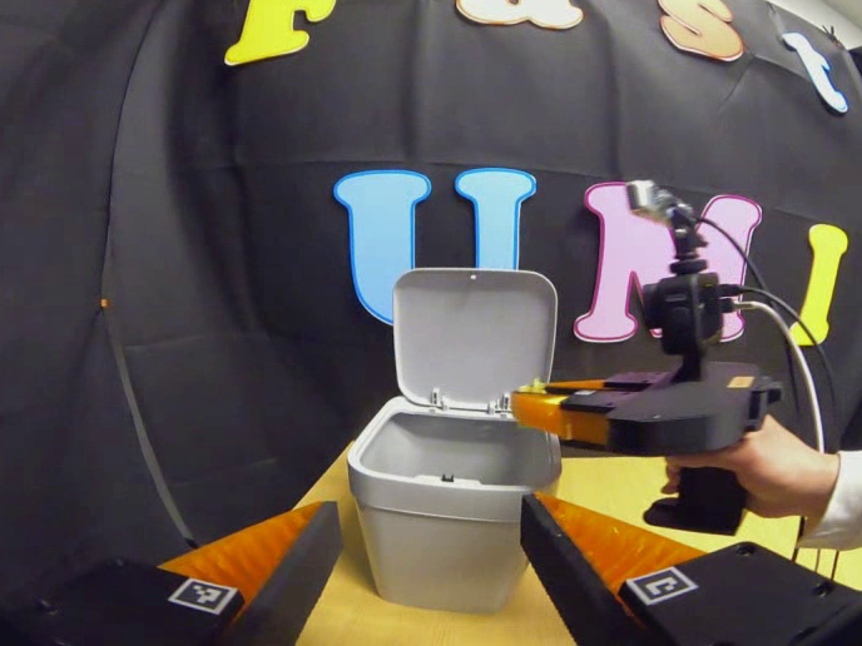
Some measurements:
### how wide would u say the lid is
Measure in inches.
approx. 7.7 inches

### Depth estimate for the lid, please. Measure in inches.
approx. 18.4 inches

